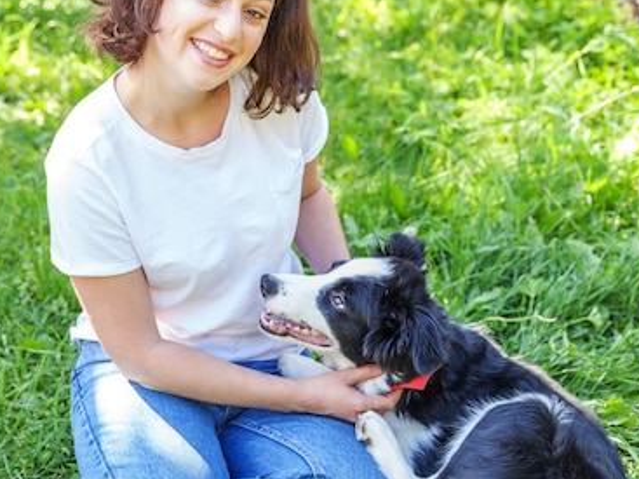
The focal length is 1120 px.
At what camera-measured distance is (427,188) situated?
3961 millimetres

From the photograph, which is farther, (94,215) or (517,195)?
(517,195)

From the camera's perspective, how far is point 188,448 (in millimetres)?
2600

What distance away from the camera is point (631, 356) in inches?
129

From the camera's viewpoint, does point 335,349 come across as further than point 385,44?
No

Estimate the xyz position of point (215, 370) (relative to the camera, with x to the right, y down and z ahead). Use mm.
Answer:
(-247, 309, 2649)

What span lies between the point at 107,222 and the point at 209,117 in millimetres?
384

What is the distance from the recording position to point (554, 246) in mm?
3665

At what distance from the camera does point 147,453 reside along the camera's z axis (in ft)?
8.39

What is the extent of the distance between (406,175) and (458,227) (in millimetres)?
422

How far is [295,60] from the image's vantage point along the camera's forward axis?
2.76 meters

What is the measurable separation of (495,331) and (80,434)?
4.44 feet

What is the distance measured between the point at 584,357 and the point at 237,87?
1.30 m

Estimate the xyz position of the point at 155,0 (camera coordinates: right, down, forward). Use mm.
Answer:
(-368, -537, 2508)

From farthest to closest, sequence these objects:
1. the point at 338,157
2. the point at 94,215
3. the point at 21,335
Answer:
the point at 338,157, the point at 21,335, the point at 94,215

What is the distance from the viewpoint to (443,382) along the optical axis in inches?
112

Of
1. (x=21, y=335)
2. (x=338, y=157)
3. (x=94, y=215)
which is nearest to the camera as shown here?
(x=94, y=215)

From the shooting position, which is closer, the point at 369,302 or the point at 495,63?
the point at 369,302

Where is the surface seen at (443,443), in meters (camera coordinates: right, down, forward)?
(0.31, 0.50, 2.81)

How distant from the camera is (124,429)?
8.55 ft

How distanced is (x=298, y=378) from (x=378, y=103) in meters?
1.85

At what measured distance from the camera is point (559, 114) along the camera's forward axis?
13.7ft

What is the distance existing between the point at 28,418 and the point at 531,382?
1.36m
